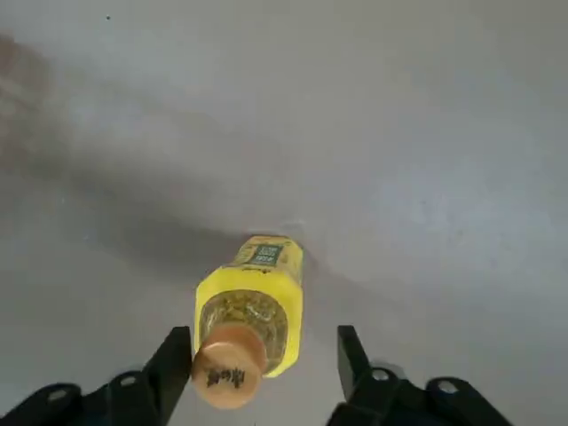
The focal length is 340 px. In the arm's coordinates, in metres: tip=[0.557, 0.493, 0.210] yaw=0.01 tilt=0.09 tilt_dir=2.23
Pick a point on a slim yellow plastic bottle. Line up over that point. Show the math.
Slim yellow plastic bottle: pixel (254, 306)
Spot straight below the gripper: (266, 334)
Gap right in the image ~ -0.007 m
Gap up in the image ~ 0.010 m
Image right, in the arm's axes = (cos(yaw), sin(yaw)) = (cos(0.01), sin(0.01)) = (1.000, 0.010)
Image up, in the arm's axes = (-sin(yaw), cos(yaw)) = (-0.010, 1.000)
Move = gap right * image right + gap up * image up = -0.007 * (1.000, 0.010) + 0.010 * (-0.010, 1.000) = (-0.007, 0.010) m
Goal = tip + move = (0.557, 0.493) + (-0.007, 0.010) = (0.550, 0.503) m
Distance to move = sqrt((-0.007)**2 + 0.010**2) = 0.012 m
Lined up before the move (within 0.02 m)? 0.012 < 0.02, so yes
